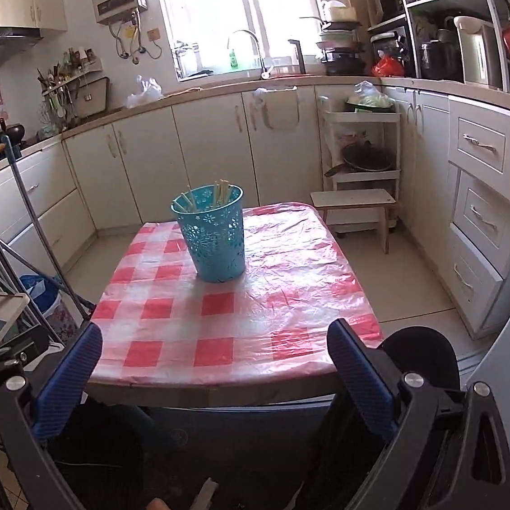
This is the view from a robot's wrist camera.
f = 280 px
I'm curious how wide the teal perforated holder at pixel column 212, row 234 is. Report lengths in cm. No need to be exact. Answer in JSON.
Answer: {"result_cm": 11}
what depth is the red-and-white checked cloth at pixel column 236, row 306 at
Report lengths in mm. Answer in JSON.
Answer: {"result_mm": 475}
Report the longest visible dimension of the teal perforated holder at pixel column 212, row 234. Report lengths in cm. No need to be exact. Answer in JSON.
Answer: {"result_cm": 20}
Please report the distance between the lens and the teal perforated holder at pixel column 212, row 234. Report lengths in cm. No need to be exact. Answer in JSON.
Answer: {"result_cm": 48}
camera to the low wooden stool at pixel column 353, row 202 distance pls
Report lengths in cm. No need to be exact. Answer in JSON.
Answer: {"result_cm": 107}
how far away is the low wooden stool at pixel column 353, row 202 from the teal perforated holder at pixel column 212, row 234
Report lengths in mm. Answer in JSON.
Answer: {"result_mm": 857}
